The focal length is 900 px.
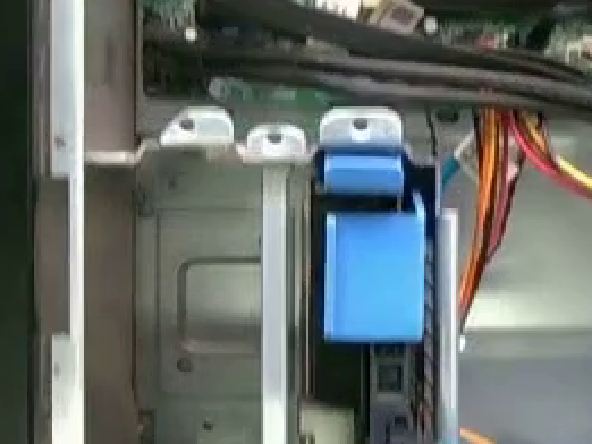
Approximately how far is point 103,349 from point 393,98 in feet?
0.404

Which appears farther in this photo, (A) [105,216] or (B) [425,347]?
(A) [105,216]

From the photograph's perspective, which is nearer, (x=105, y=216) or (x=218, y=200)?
(x=105, y=216)

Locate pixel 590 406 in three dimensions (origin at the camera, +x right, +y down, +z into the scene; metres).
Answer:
(0.115, 0.072, 0.345)

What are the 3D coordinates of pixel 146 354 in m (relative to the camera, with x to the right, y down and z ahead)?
(-0.056, 0.050, 0.348)

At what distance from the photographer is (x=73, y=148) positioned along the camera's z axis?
0.591ft

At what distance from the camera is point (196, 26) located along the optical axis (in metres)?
0.321

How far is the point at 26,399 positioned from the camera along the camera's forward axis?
6.98 inches

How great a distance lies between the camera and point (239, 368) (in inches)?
13.67

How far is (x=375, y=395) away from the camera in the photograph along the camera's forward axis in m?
0.194

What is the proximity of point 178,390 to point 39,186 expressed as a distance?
18.5cm

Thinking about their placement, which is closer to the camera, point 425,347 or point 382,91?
point 425,347

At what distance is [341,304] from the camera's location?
0.189 metres

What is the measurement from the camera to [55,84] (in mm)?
179

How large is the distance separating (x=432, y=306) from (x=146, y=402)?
0.588 ft

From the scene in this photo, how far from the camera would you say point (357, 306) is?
18.9 centimetres

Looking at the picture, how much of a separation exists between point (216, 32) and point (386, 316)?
15.0 centimetres

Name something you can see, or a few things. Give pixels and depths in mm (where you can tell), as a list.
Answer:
- black cables (552, 91)
- drive cage handle (370, 257): 188 mm
